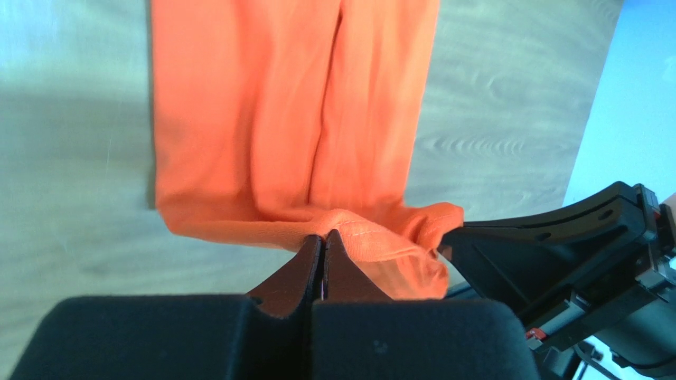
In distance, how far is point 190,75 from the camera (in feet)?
0.616

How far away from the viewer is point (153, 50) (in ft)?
0.570

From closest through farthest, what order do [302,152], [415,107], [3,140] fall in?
[3,140], [302,152], [415,107]

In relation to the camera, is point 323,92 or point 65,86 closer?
point 65,86

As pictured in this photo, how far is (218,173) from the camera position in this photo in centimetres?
21.2

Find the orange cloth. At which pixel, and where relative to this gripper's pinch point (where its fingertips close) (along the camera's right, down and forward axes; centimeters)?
[293,119], offset (-2.5, -7.0, 8.2)

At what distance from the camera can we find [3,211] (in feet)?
0.509

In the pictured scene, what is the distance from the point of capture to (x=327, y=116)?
0.801 ft

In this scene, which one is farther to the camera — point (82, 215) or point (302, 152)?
point (302, 152)

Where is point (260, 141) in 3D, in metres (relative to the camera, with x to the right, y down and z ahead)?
(-0.051, -0.034, 0.219)

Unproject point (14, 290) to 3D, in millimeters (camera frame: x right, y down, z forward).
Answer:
(-158, 47, 165)

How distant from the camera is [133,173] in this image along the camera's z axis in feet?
0.604

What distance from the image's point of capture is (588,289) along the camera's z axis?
0.185 m

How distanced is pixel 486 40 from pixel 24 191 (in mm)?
390

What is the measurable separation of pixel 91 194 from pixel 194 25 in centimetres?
10.4

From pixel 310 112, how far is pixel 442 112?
0.161 m

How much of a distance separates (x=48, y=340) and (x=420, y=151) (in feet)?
1.062

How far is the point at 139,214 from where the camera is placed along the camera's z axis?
19.1 cm
